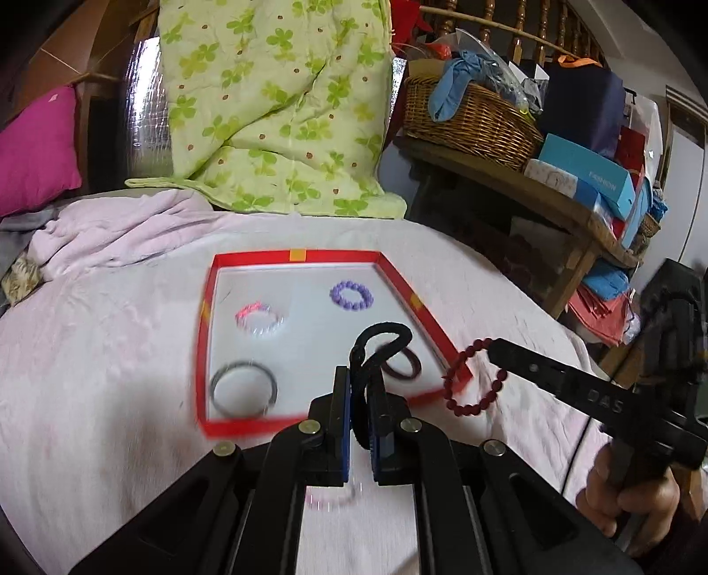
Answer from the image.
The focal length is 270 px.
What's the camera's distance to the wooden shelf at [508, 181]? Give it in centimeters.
approximately 54.0 cm
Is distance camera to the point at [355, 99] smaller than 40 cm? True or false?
false
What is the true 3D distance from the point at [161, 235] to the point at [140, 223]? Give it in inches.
approximately 2.1 in
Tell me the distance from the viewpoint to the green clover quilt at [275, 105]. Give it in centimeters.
approximately 66.3 cm
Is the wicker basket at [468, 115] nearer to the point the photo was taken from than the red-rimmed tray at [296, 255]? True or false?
false
